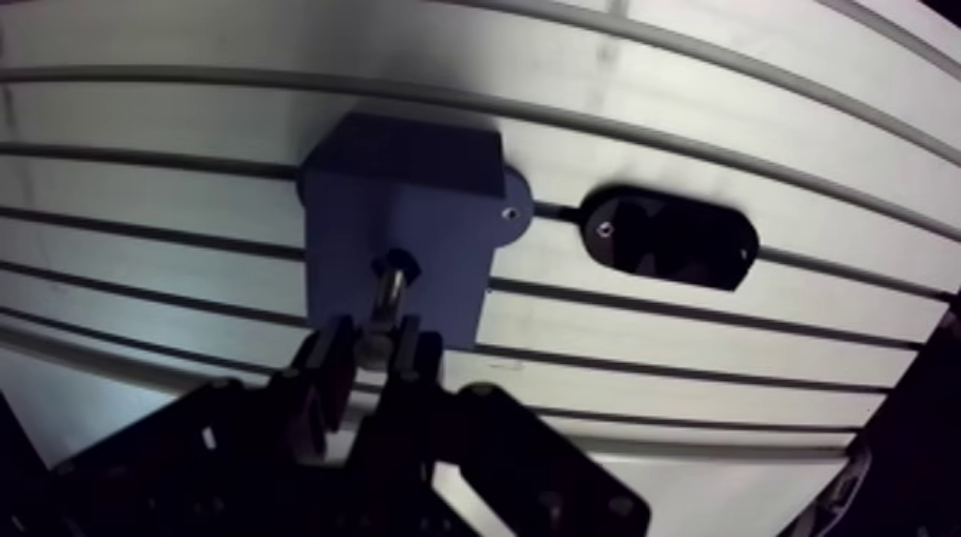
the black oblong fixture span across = 4.5 cm.
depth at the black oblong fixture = 26.8 cm.
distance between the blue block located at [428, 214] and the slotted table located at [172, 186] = 17.0 cm.
